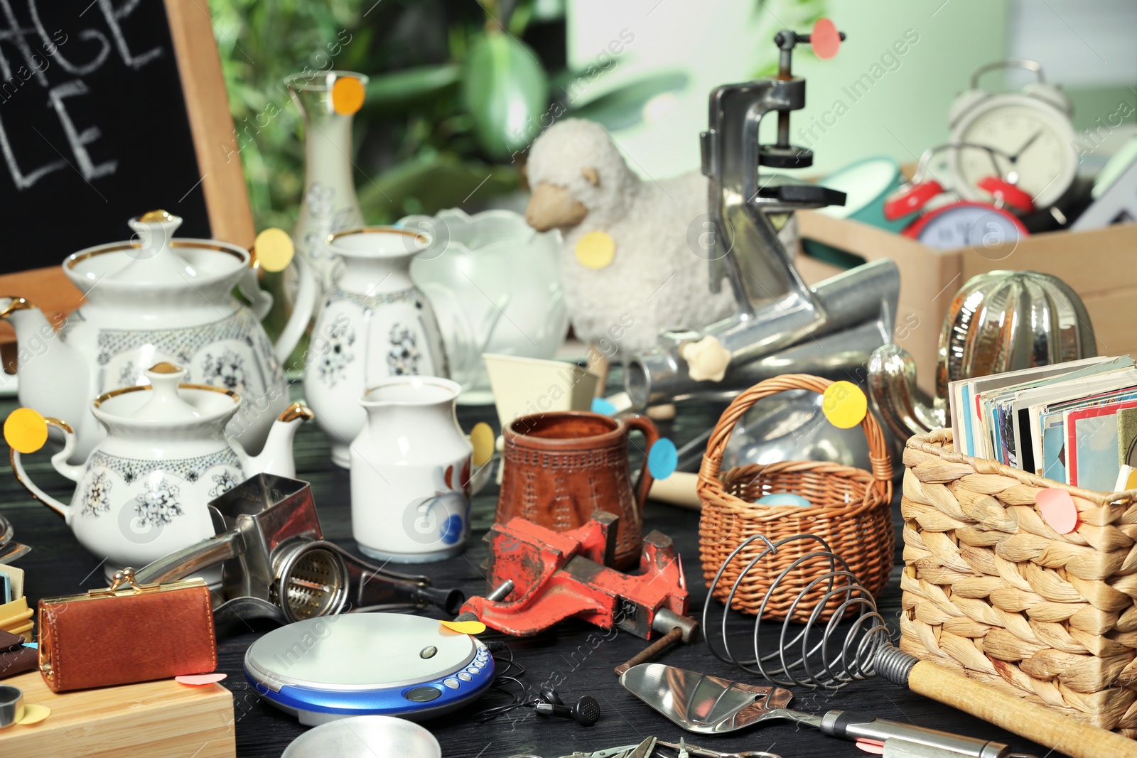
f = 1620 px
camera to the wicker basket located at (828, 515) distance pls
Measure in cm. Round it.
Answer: around 94 cm
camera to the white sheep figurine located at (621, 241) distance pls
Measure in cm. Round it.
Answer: around 128 cm
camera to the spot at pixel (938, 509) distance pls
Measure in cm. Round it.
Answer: around 87 cm
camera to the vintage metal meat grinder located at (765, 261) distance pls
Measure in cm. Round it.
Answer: around 114 cm
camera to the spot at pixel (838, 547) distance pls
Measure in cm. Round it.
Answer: around 95 cm
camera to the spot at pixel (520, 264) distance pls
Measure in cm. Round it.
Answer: around 131 cm
